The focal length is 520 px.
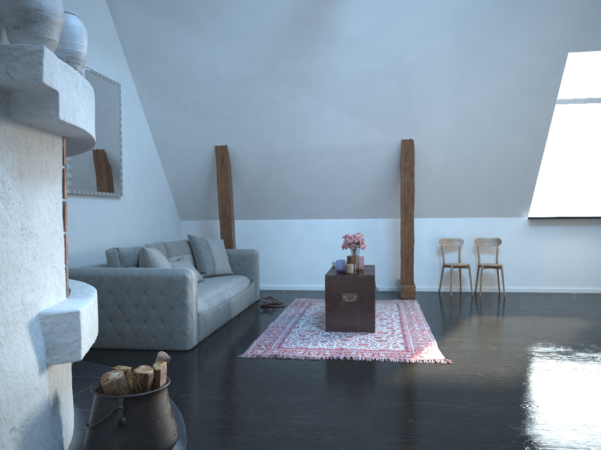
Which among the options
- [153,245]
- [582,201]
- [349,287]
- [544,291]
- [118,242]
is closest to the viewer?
[349,287]

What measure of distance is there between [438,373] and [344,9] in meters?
3.55

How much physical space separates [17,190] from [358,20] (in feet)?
13.4

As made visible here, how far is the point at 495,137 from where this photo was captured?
5.84 m

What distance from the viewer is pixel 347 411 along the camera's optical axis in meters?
2.67

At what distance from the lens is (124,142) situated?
562 cm

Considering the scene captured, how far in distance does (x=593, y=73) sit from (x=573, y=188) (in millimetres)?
17083

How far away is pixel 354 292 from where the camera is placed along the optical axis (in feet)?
14.6

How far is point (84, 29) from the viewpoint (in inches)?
82.7

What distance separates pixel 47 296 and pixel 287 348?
2163 millimetres

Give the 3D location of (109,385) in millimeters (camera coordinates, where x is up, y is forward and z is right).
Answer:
(-650, 2100, -771)

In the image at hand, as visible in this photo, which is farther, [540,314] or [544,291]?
[544,291]

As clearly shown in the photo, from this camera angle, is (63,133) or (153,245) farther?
(153,245)

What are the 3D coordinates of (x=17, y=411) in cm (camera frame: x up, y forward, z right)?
(-63, 177, -96)

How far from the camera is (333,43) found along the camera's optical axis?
5.31m

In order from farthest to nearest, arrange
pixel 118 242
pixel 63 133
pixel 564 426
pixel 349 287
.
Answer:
pixel 118 242
pixel 349 287
pixel 564 426
pixel 63 133

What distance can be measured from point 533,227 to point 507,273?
664mm

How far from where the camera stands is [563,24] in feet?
16.3

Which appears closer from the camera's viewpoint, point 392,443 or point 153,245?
point 392,443

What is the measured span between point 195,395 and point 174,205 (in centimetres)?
437

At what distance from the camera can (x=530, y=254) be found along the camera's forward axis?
6557 millimetres

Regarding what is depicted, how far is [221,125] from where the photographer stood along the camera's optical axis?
6.10 m

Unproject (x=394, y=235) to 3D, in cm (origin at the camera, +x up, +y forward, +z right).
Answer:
(-14, 680, 123)
